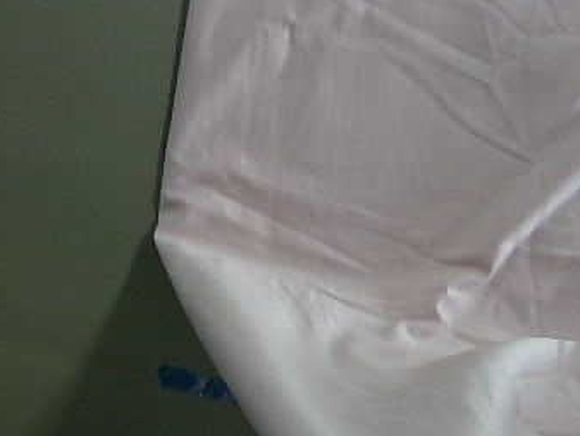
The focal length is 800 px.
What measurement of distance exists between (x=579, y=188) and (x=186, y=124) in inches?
8.18

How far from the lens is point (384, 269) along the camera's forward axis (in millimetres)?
397

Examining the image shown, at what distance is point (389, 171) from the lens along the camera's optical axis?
0.396 meters

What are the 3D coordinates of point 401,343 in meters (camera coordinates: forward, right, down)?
(0.366, 0.052, 0.058)

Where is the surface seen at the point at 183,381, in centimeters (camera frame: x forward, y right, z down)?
(37.9, -5.0, 7.7)

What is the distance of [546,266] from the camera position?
1.363 feet

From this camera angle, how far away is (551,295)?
41.7cm

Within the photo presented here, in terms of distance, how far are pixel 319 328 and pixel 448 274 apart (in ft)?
0.277

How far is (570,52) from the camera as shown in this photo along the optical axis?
0.416 meters

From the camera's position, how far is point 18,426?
365mm

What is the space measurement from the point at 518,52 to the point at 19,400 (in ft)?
0.967

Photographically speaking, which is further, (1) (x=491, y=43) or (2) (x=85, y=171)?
(1) (x=491, y=43)

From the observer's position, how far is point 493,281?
1.344ft

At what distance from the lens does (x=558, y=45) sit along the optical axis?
41.4 cm

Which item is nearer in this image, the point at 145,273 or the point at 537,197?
the point at 145,273

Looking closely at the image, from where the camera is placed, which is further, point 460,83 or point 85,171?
point 460,83

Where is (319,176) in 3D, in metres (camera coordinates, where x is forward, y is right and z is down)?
(0.389, 0.014, -0.020)

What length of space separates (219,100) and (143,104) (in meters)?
0.034

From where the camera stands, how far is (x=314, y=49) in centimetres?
38.7

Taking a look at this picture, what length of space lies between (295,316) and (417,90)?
0.427ft

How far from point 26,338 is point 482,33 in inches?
10.41
